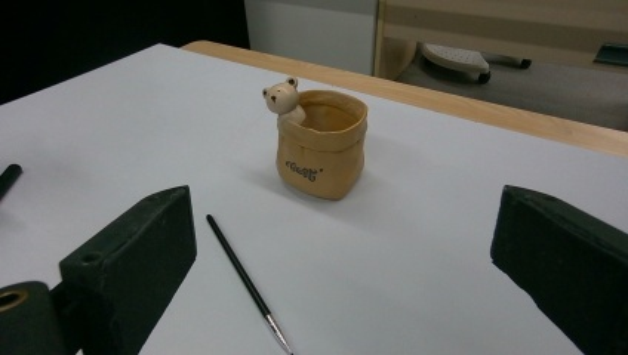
The distance from the camera to the surface at 236,271 is twenty-five centimetres.
The vector from the surface at 194,46 to the surface at 117,138 has a length of thirty-six centimetres.
Going straight from the surface at 341,274 to the surface at 390,170 covers thirteen centimetres.
From the camera's viewpoint, the closer of the surface at 529,255 and the surface at 390,170 is the surface at 529,255.
Straight-line distance, the surface at 474,329 to the surface at 529,255: sixteen centimetres.
The surface at 194,46 sits sixty-seven centimetres from the camera.
